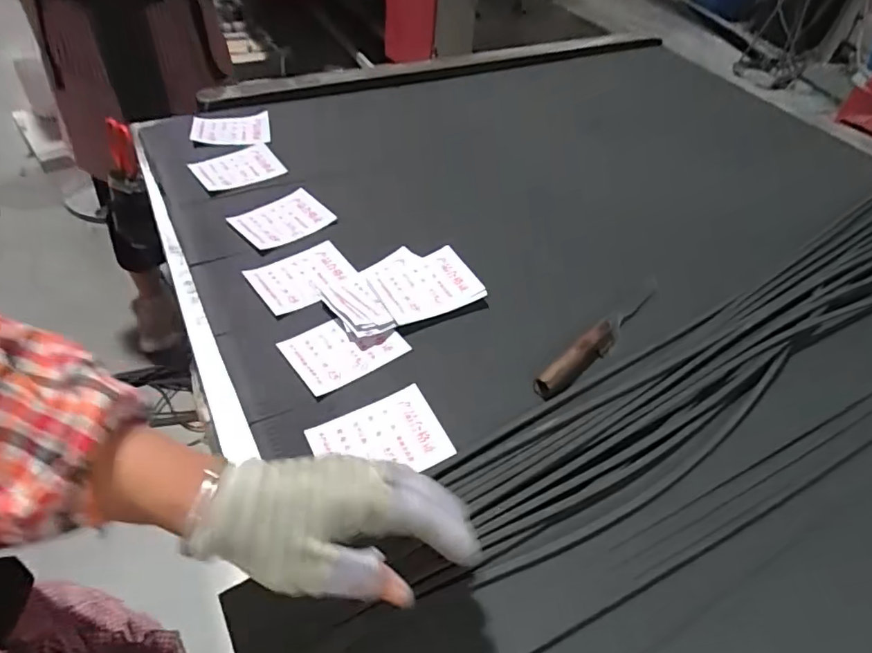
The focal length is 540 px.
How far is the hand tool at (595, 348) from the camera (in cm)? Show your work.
Edges: (535, 393), (656, 286)
True size across the line of sight ≈ 16.1 cm
Size in pixels = sqrt((656 - 535)^2 + (393 - 286)^2) = 162 px
Distance from the camera = focal length * true size / size in pixels = 540 * 16.1 / 162 = 53.7 cm
